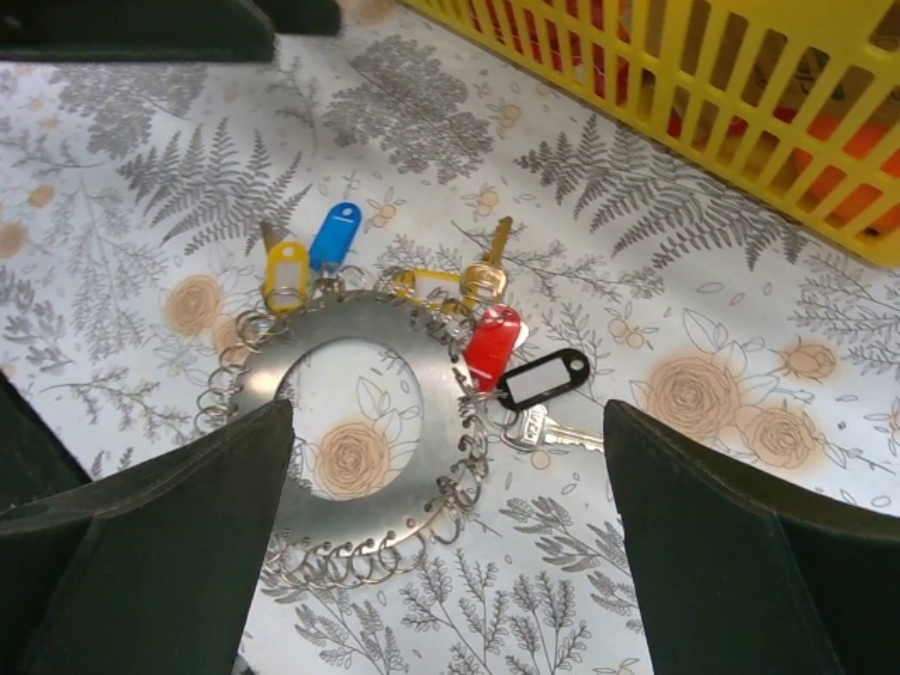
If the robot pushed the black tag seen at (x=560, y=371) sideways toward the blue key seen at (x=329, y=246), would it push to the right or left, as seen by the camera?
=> left
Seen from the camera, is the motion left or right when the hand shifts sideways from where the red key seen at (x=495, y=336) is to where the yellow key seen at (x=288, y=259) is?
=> left
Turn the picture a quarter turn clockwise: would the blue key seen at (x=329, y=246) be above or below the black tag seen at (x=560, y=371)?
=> above
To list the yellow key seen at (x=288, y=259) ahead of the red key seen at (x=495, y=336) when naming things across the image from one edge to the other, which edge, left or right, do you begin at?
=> left
